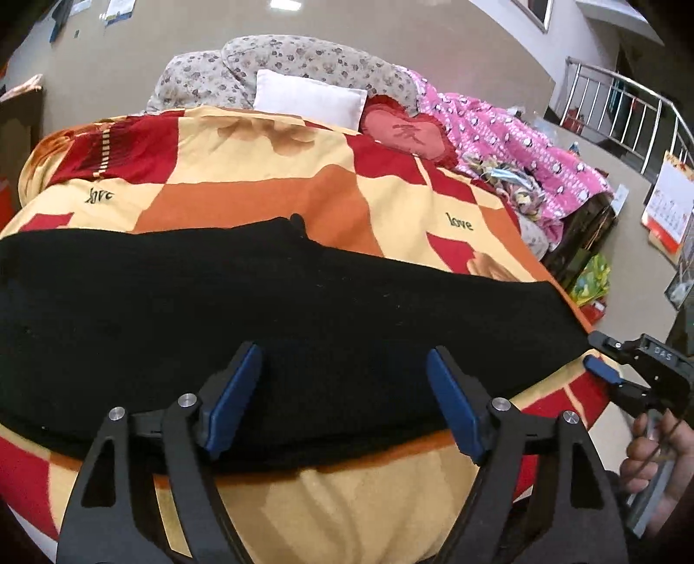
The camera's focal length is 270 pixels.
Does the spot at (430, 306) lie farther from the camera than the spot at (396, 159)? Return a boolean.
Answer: false
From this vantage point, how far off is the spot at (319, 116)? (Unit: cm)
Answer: 75.1cm
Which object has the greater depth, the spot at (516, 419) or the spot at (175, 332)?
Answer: the spot at (175, 332)
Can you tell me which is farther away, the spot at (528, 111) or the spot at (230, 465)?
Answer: the spot at (528, 111)
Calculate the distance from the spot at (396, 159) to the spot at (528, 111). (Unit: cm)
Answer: 184.5cm
